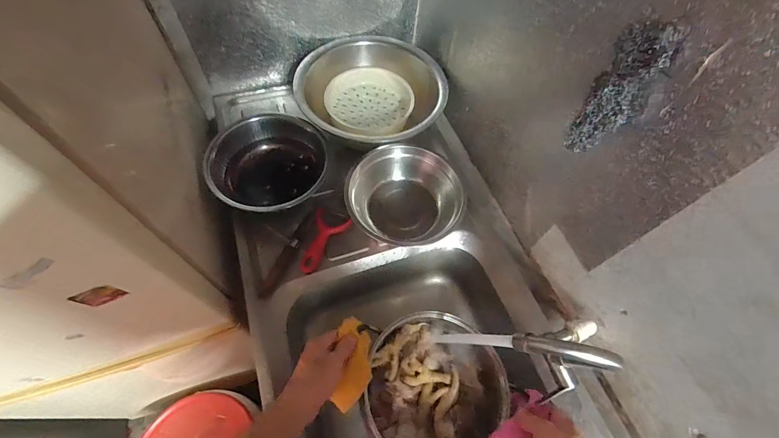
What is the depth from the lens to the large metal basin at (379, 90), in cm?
80.2
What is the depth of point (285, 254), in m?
0.649
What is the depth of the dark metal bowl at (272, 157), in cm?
69.5
